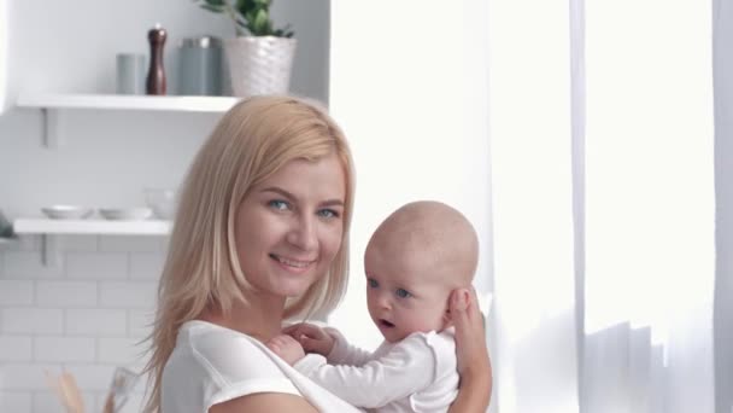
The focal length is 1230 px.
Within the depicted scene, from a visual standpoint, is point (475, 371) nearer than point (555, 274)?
Yes

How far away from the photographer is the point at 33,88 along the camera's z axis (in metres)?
4.72

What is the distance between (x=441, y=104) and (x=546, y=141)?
2.21ft

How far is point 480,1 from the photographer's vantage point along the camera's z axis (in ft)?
13.8

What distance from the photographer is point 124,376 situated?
4.37 metres

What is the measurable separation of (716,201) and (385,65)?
1.94 meters

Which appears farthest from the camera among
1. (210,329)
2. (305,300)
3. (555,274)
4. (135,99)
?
(135,99)

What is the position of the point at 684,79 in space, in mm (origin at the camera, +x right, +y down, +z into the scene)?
(657, -263, 2547)

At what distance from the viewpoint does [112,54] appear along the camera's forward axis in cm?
479

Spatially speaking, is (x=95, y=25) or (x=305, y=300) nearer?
(x=305, y=300)

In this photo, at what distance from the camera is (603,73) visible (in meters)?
2.92

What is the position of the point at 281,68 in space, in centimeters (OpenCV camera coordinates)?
(-31, -50, 448)

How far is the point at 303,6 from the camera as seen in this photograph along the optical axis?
480 centimetres

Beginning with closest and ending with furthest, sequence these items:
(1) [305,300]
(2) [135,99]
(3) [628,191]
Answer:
(1) [305,300]
(3) [628,191]
(2) [135,99]

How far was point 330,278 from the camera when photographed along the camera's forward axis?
7.20 feet

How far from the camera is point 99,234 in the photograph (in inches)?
189

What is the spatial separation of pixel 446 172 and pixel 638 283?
1413mm

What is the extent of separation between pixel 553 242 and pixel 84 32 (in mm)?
2175

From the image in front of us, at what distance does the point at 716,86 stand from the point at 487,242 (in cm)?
180

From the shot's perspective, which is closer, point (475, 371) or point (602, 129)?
point (475, 371)

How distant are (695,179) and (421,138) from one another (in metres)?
1.72

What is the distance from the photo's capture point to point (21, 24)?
473cm

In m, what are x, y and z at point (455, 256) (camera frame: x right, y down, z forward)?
(0.15, 0.09, 2.14)
